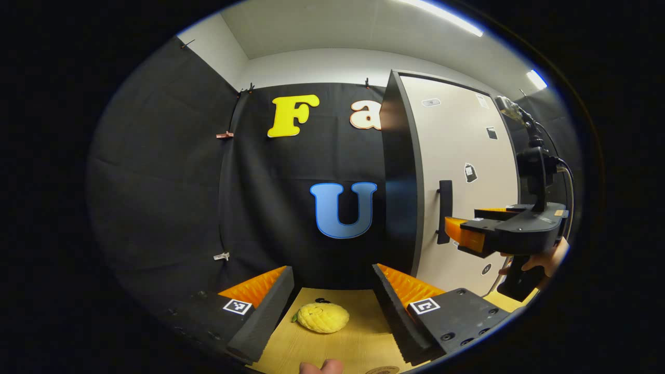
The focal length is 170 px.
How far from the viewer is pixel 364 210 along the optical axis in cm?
78.2

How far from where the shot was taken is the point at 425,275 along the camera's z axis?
0.28 metres

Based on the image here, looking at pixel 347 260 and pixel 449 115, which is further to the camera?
pixel 347 260

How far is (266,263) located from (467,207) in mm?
921

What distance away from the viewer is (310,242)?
2.551ft

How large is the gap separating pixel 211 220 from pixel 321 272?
0.64 m

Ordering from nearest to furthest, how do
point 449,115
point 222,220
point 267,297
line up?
point 267,297
point 449,115
point 222,220

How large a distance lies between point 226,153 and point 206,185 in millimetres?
245

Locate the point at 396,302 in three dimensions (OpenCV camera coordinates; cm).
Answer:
(4.0, 8.0, 7.3)

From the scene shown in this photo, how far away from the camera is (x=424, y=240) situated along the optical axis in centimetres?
28.6

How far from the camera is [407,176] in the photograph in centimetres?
36.0

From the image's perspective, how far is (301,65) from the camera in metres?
0.89

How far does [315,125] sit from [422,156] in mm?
664

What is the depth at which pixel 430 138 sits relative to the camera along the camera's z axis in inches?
11.68

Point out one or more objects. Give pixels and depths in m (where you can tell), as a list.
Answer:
- handle [444,210]: 0.254 m
- wooden table [312,348]
- cabinet [456,171]: 0.278 m
- round brown disc [383,370]

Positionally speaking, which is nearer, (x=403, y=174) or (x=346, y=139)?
(x=403, y=174)

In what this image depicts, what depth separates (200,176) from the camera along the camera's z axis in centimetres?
59.6

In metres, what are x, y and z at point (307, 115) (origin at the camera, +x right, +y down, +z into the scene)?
(-0.130, -0.456, 0.828)
